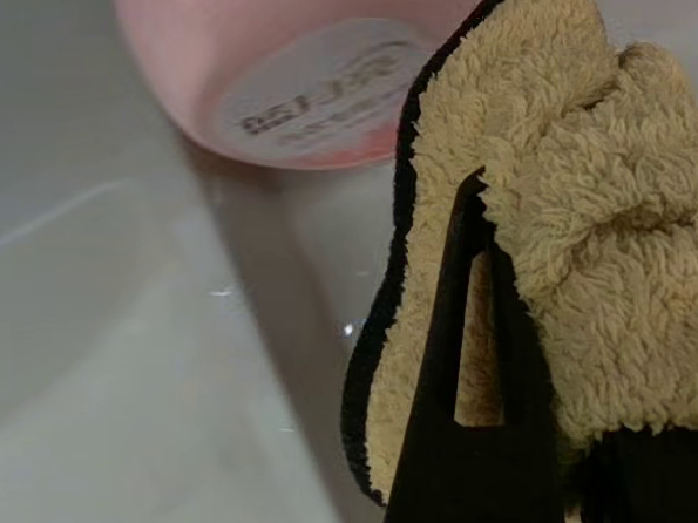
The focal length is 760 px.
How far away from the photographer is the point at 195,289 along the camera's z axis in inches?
10.25

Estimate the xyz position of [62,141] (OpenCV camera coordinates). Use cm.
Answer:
(-9.5, -4.1, 27.4)

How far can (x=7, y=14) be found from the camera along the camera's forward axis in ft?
0.924

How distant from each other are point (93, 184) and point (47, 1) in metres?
0.067

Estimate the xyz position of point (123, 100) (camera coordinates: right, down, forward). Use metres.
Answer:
(-0.074, -0.054, 0.267)

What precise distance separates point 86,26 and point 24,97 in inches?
1.29

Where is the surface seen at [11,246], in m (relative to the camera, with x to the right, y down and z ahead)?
(-0.113, -0.006, 0.282)

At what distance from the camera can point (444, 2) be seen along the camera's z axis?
20.2 centimetres

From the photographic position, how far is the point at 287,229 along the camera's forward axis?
0.302 meters

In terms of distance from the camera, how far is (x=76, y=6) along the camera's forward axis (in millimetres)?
274

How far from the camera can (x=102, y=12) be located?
0.271 m

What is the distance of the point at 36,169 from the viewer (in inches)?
10.92

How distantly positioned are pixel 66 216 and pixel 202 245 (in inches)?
1.98

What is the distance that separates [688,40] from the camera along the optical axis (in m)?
0.256

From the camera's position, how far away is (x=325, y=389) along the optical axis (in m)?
0.278
